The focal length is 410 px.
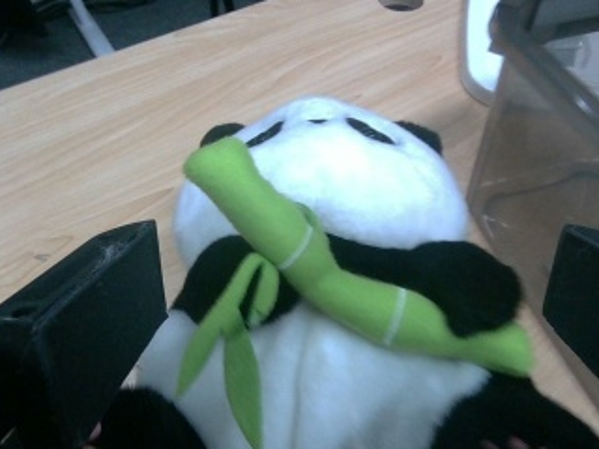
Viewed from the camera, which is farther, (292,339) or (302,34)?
(302,34)

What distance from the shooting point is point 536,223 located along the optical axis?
0.679 feet

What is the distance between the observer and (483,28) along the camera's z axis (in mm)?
385

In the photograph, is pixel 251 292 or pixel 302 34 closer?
pixel 251 292

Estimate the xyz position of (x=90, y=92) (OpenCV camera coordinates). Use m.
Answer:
(-0.185, -0.117, 0.367)

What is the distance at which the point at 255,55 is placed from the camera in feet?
1.28

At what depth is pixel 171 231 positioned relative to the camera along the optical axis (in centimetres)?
27.6

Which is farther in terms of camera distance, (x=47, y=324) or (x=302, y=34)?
(x=302, y=34)

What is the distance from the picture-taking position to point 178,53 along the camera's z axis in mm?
398

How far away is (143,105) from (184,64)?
6.4 cm

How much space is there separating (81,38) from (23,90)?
1461 millimetres

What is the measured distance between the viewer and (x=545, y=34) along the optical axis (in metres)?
0.19

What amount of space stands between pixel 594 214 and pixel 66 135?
1.193 feet

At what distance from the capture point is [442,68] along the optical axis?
0.37 m

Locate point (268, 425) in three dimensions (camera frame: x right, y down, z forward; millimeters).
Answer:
(-9, 61, 123)

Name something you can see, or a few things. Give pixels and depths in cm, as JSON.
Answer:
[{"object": "green bamboo stalk", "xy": [332, 281], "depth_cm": 12.7}]

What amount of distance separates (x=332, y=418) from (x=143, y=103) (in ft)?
1.05

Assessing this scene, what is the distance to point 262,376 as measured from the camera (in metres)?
0.13
